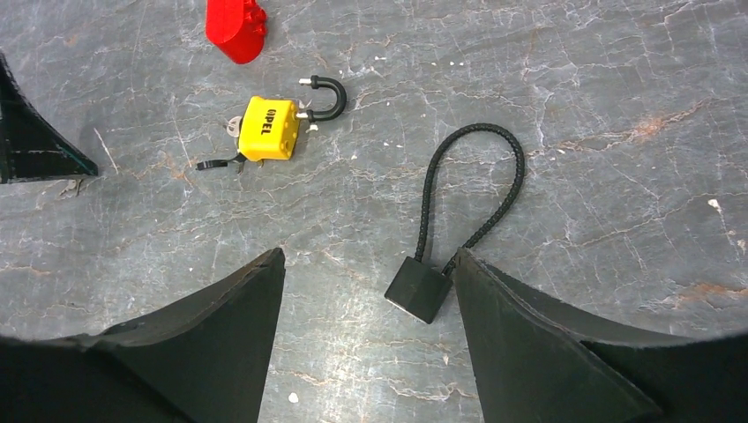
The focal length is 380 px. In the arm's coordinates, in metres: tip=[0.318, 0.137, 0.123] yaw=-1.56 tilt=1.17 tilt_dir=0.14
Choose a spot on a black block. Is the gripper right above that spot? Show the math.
Black block: at (416, 293)
Where the gripper would land: (417, 277)
Gap right in the image: about -0.001 m
Gap up in the image: about -0.010 m
Image right, in the arm's axes = (cos(yaw), sin(yaw)) = (cos(-1.56), sin(-1.56)) = (0.011, -1.000)
Image up, in the arm's axes = (-sin(yaw), cos(yaw)) = (1.000, 0.011)
Move = gap right * image right + gap up * image up = -0.001 * (0.011, -1.000) + (-0.010) * (1.000, 0.011) = (-0.010, 0.001) m
Target = tip + move = (0.318, 0.137) + (-0.010, 0.001) = (0.308, 0.138) m
Length of the move = sqrt((-0.010)^2 + 0.001^2) = 0.010 m
Lined up (within 0.02 m)? 0.010 < 0.02, so yes
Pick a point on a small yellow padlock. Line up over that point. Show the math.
Small yellow padlock: at (271, 121)
Where the gripper would land: (417, 277)
Gap right in the image: about -0.106 m
Gap up in the image: about 0.120 m
Image right, in the arm's axes = (cos(yaw), sin(yaw)) = (cos(-1.56), sin(-1.56)) = (0.011, -1.000)
Image up, in the arm's axes = (-sin(yaw), cos(yaw)) = (1.000, 0.011)
Move = gap right * image right + gap up * image up = -0.106 * (0.011, -1.000) + 0.120 * (1.000, 0.011) = (0.119, 0.107) m
Target = tip + move = (0.318, 0.137) + (0.119, 0.107) = (0.437, 0.244) m
Length of the move = sqrt(0.119^2 + 0.107^2) = 0.160 m
Lined up to begin with (within 0.02 m)? 0.160 >= 0.02, so no
